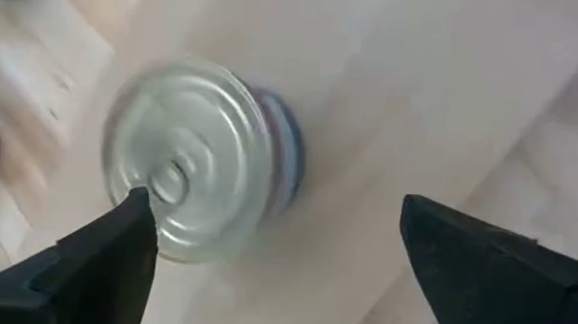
Input: In the approach direction, what's the distance between the fingertips and the tin seen at (196, 162)?
Output: 44 millimetres.
Input: What left-right shift would put the TCP in line with the tin seen at (196, 162)?
Output: 29 millimetres left.
